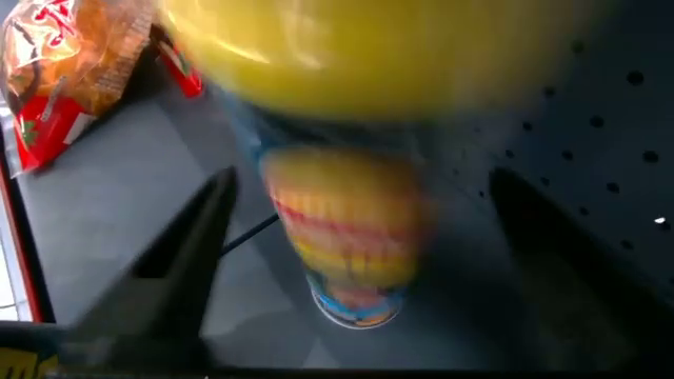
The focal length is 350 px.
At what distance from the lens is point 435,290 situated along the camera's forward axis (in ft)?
0.74

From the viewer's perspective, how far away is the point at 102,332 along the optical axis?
0.07 meters

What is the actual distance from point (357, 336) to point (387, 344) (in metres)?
0.02

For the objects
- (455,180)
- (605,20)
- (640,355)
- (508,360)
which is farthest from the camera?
(455,180)

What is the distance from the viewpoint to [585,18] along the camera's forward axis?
0.14 metres

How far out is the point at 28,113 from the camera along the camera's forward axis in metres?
0.28

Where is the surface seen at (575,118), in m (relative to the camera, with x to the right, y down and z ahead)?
(0.115, -0.034, 0.165)

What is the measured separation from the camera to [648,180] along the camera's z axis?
152 mm

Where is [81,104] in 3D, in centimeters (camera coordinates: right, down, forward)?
(-21.9, -7.4, 29.8)

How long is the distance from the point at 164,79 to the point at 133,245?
176 mm

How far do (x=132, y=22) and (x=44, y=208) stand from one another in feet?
0.53

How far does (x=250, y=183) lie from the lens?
0.905ft

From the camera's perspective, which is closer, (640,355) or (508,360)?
(640,355)

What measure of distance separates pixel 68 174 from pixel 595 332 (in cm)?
35.5

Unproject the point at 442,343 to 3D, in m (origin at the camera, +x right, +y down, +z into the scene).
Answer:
(0.065, 0.092, 0.209)

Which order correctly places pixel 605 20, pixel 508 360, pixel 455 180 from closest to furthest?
pixel 605 20
pixel 508 360
pixel 455 180

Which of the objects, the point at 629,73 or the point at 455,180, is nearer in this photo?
the point at 629,73

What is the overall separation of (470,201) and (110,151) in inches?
11.88

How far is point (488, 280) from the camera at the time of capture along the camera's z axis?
226 mm

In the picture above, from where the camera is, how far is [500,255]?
9.23 inches

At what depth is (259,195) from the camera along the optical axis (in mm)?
270

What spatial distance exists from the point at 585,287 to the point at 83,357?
0.10 metres

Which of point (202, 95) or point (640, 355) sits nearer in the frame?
point (640, 355)
